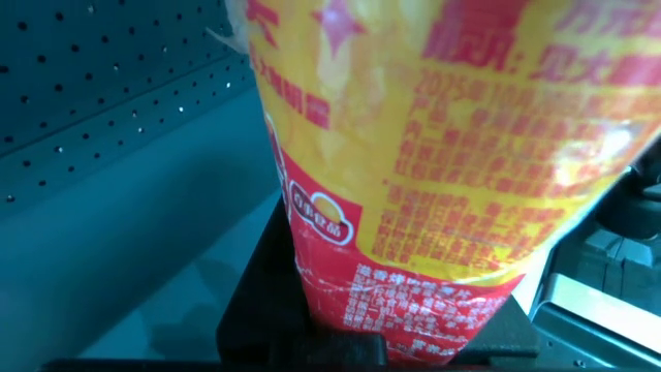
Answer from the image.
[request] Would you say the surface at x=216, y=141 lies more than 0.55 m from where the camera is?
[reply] Nope.
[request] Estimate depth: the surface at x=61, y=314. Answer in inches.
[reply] About 9 in.
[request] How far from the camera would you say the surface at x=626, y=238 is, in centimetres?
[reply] About 46 cm.
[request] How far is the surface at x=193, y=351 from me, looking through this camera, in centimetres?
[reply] About 24 cm.
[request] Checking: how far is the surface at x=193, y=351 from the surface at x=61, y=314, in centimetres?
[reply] About 10 cm.
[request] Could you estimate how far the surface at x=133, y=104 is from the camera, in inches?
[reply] About 13 in.
